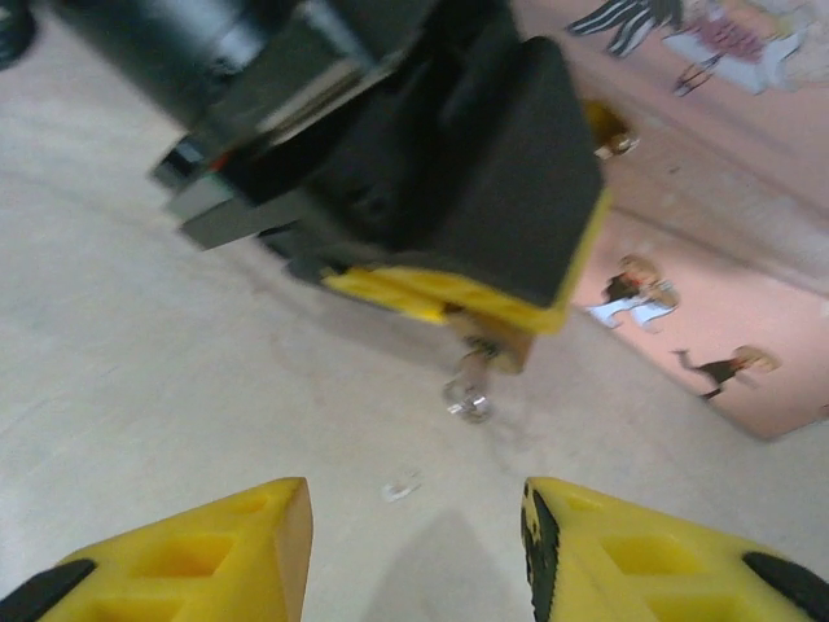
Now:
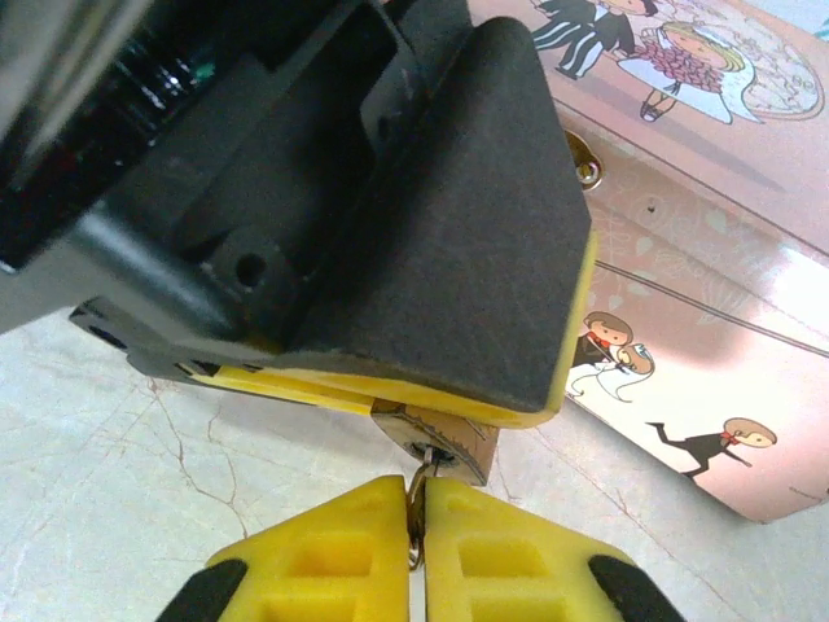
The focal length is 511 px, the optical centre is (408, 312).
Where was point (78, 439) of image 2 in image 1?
[205, 323]
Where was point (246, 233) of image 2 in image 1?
moved
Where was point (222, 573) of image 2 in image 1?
on the gripper
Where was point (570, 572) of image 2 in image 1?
on the gripper
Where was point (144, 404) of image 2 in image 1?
[250, 302]
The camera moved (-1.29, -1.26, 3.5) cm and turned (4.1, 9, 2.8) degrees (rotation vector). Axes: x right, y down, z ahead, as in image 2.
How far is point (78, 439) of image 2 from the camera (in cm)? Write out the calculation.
Match in image 1: (205, 323)
Lens distortion: small
Without the rotation = (205, 323) rotated by (-4.1, -9, -2.8) degrees = (105, 375)
Parallax in y = 375 - 439 = -64 px
Pixels from centre = 375 - 312 = 63 px
Depth = (focal length * move down - pixels from centre * move ahead) / parallax = (511 * (-1.26) - 63 * 3.5) / (-64) = (-643.86 - 220.5) / (-64) = -864.36 / (-64) = 13.5 cm
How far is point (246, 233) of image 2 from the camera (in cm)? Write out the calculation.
Match in image 1: it moved, so can't triangulate
Estimated depth ≈ 4.3 cm
